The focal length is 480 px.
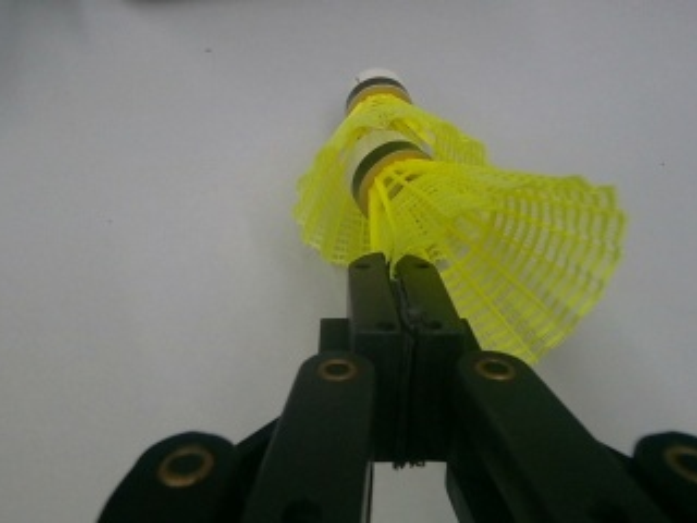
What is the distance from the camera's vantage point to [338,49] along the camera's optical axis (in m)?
0.225

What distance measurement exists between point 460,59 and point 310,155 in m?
0.090

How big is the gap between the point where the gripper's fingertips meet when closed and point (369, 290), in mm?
21

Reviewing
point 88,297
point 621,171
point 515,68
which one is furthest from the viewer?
point 515,68

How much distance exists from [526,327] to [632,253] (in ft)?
0.236

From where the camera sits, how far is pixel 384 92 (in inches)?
6.96

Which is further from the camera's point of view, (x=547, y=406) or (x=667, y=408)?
(x=667, y=408)

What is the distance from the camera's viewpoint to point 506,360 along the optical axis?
0.241 ft

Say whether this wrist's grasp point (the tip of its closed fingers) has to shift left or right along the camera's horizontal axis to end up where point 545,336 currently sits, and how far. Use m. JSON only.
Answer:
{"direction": "right", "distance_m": 0.050}

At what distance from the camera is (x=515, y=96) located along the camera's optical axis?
215 millimetres

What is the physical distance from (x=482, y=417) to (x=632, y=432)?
0.123 m

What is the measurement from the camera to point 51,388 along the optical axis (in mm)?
154

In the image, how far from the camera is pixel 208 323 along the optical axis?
16.5 cm

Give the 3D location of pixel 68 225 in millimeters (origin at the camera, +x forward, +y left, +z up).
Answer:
(180, 107, 14)

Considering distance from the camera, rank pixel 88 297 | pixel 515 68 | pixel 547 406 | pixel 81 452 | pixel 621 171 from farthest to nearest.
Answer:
pixel 515 68 → pixel 621 171 → pixel 88 297 → pixel 81 452 → pixel 547 406

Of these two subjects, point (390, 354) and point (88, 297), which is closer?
point (390, 354)

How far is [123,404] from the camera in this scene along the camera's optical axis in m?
0.153

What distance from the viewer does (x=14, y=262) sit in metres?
0.173

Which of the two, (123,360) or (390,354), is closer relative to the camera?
(390,354)

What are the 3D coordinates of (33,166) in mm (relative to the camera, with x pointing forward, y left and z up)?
(192, 128, 39)

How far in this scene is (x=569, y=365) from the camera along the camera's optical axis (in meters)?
0.162

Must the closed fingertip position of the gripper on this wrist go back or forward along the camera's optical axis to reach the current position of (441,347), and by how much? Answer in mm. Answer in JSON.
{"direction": "back", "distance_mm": 35}

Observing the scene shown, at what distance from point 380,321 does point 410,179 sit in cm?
6.6

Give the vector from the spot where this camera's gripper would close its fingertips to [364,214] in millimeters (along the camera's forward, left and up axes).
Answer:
(43, 3, 22)

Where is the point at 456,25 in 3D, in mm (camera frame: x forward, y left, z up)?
(235, -54, 118)

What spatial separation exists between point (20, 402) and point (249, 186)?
0.353 ft

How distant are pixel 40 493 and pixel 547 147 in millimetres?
223
